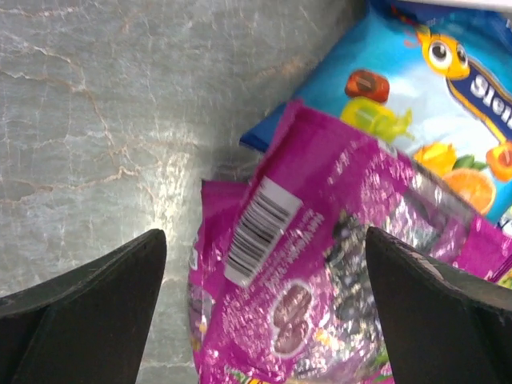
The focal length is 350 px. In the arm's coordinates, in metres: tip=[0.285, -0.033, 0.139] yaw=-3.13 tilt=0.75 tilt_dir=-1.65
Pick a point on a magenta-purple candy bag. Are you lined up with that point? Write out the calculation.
Magenta-purple candy bag: pixel (294, 328)
Spot straight below the gripper: (264, 236)
Error right in the image ≈ 0.014 m
Error up in the image ≈ -0.047 m
Image right, in the arm's axes = (cos(yaw), sin(yaw)) = (cos(-3.13), sin(-3.13)) = (-1.000, -0.012)
Image up, in the arm's axes = (-sin(yaw), cos(yaw)) = (0.012, -1.000)
Move = error right × image right + error up × image up = 0.014 × (-1.000, -0.012) + (-0.047) × (0.012, -1.000) = (-0.015, 0.047) m
Target = tip + move = (0.285, -0.033) + (-0.015, 0.047) = (0.270, 0.014) m
Distance to move = √((-0.015)² + 0.047²) = 0.049 m
Lined up (within 0.02 m)? 0.049 ≥ 0.02, so no
